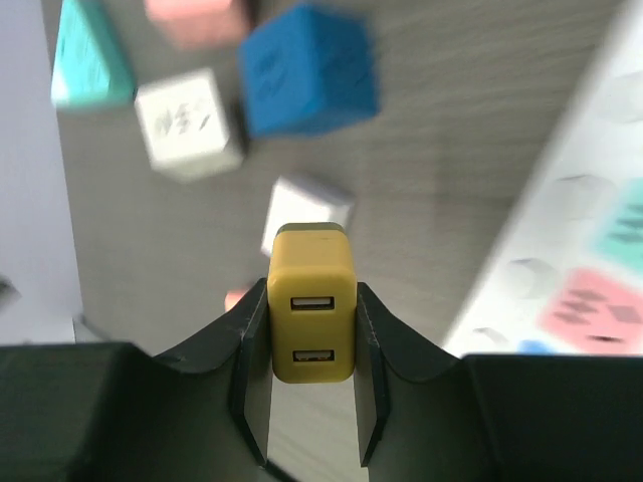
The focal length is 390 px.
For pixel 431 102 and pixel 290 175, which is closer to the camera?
pixel 431 102

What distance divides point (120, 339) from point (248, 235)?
0.402 m

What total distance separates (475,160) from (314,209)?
0.104 m

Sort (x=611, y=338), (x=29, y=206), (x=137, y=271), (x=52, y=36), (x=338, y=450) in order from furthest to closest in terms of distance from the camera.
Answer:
(x=29, y=206) > (x=52, y=36) > (x=137, y=271) > (x=338, y=450) > (x=611, y=338)

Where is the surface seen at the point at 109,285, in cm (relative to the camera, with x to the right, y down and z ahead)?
(-33.9, 7.2, 62.0)

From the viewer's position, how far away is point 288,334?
0.385 ft

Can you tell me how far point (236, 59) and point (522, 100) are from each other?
0.237 meters

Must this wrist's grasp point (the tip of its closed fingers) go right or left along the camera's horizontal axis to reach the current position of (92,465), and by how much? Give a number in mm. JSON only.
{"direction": "left", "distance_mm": 16}

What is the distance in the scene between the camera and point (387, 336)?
0.089 meters

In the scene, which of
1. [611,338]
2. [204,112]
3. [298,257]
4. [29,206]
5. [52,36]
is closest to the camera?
[298,257]

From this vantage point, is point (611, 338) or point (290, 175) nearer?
point (611, 338)

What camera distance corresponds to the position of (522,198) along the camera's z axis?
205 millimetres

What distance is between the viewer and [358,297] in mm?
119

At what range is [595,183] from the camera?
15.8 cm

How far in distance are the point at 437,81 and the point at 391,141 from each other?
44 mm

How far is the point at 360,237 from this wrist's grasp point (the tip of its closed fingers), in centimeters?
13.5

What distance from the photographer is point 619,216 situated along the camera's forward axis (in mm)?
155

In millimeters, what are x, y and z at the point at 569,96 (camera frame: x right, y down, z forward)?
(117, -68, 184)

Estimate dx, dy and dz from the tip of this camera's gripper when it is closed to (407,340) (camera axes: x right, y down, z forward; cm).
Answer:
(2.1, 0.4, -6.3)

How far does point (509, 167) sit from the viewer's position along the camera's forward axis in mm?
207

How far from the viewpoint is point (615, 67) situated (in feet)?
0.487

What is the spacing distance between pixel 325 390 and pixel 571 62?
28.1 cm

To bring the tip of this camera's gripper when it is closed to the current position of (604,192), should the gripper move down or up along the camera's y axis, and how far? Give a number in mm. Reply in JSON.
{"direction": "up", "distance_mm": 37}

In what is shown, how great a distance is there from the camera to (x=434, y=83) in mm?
226

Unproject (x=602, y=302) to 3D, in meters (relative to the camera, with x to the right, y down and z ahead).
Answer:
(0.118, 0.026, 0.164)

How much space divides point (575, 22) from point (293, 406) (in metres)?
0.343

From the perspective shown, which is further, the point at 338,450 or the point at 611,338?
the point at 338,450
